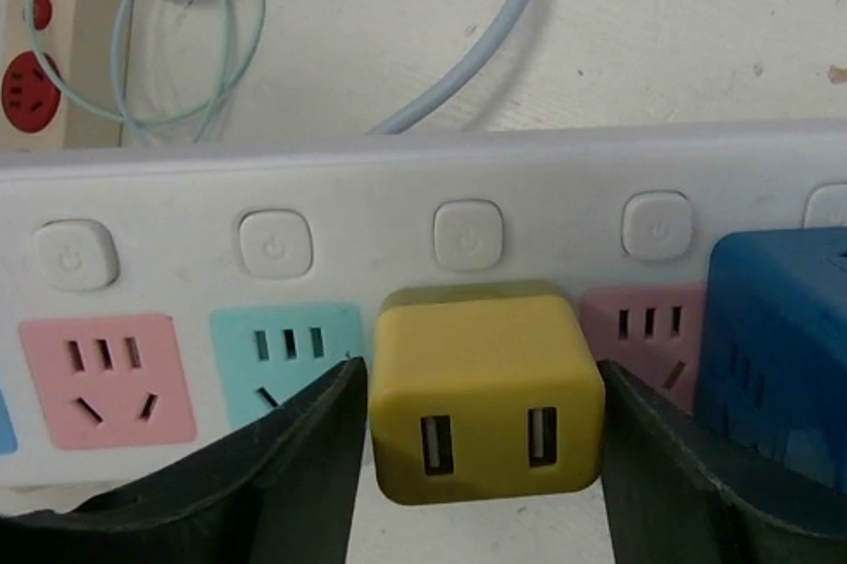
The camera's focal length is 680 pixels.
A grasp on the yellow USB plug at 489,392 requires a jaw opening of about 4.1 cm.
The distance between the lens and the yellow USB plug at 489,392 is 11.9 cm.
